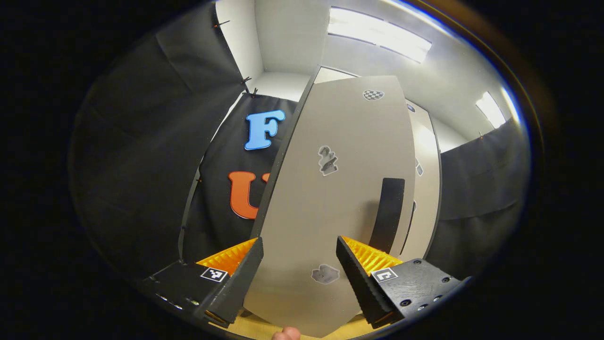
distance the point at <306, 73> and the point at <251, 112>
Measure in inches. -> ~54.6 in
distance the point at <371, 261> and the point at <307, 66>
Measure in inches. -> ~82.1 in
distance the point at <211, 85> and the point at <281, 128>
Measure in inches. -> ~17.9 in
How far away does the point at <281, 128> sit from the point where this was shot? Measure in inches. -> ~30.5 in
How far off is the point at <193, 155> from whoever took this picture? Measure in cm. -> ~55.8 cm
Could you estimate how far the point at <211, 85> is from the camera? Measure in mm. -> ~493 mm
